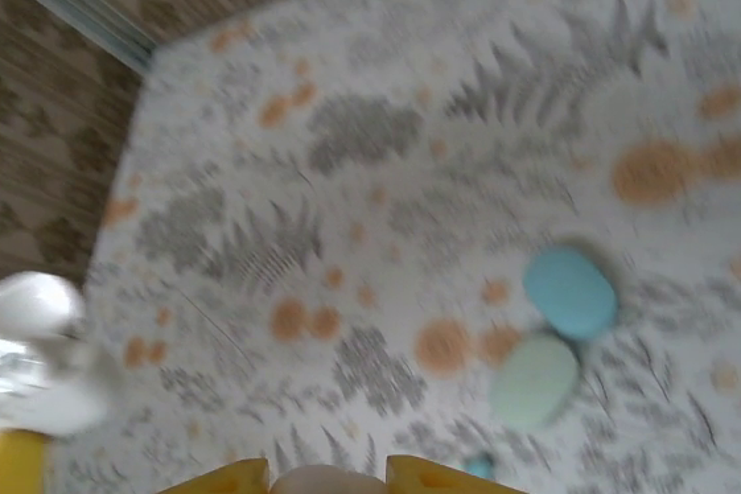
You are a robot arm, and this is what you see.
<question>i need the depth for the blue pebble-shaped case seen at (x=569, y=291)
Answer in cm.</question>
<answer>About 30.5 centimeters</answer>
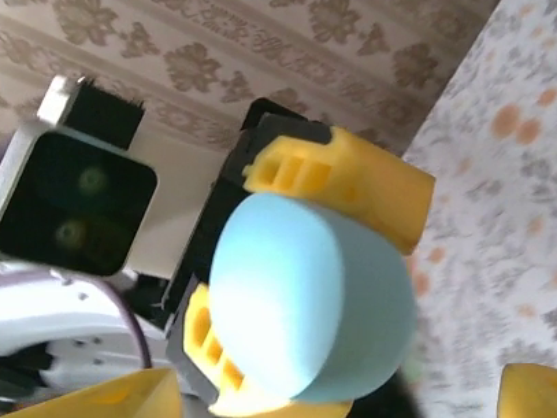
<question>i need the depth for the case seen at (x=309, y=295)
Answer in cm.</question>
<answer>About 10.3 centimeters</answer>
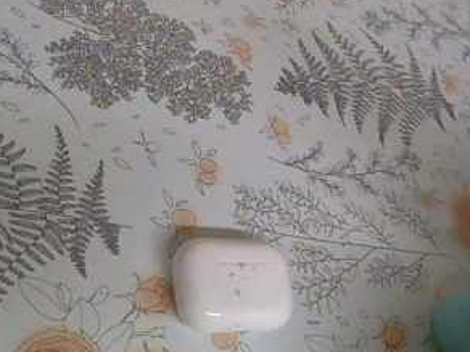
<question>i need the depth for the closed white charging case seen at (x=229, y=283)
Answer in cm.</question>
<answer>About 28.6 centimeters</answer>
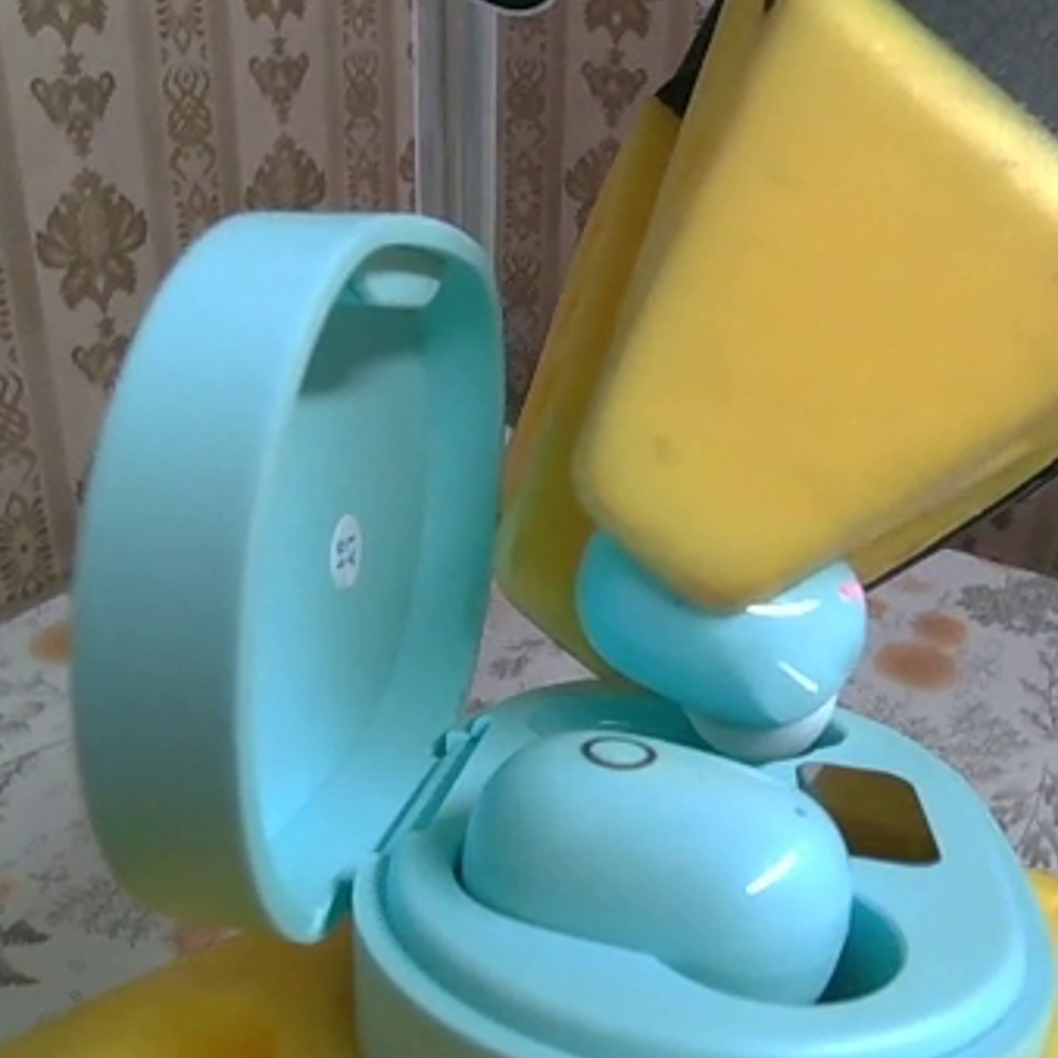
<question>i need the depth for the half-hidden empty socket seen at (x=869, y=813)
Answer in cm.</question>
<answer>About 7.9 centimeters</answer>
